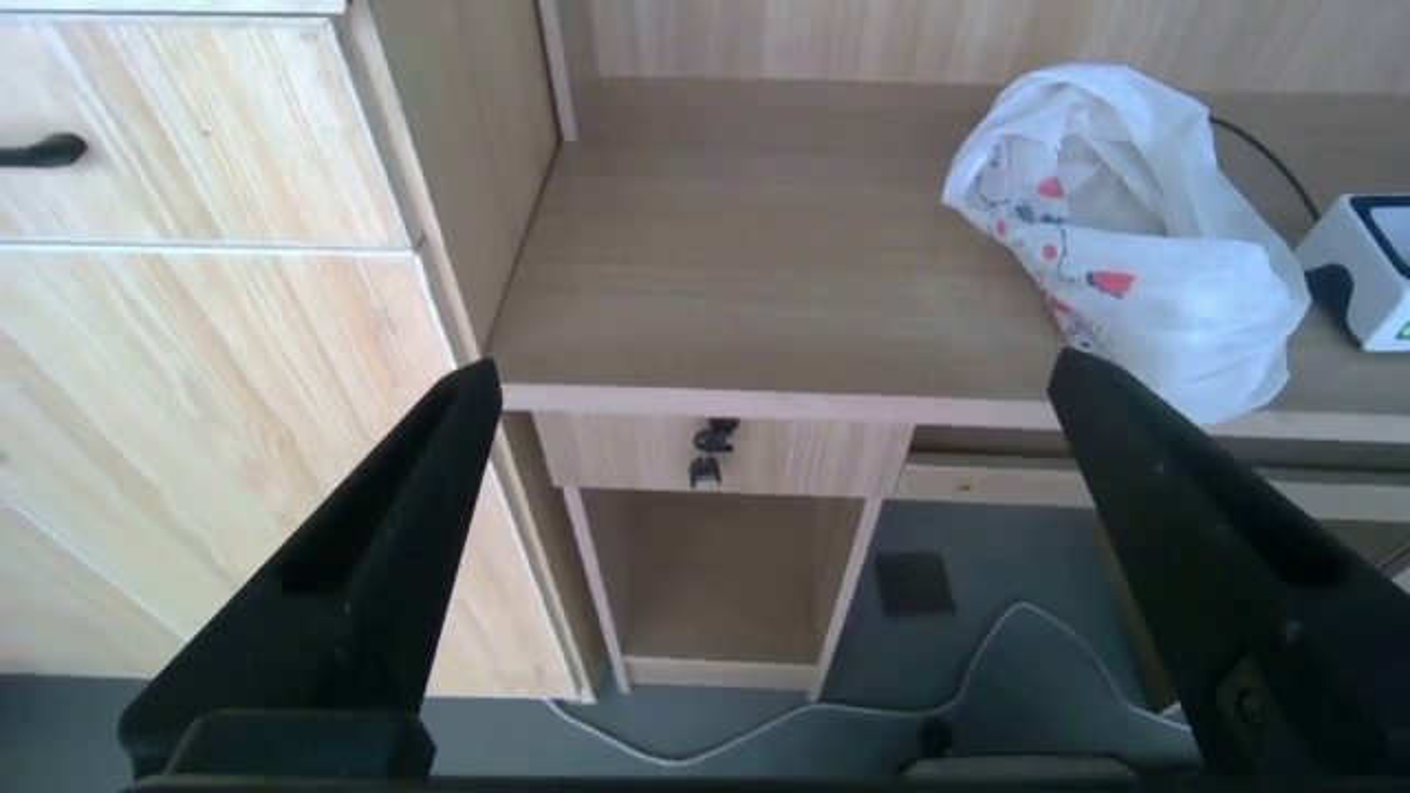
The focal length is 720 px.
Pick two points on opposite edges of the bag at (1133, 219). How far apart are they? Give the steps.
True span: about 31.2 cm
Endpoints: (1012, 86), (1281, 383)
Span in the image = sqrt((1281 - 1012)^2 + (383 - 86)^2) = 401 px
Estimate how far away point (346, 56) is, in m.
0.34
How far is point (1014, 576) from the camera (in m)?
1.17
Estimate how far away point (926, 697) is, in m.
1.06
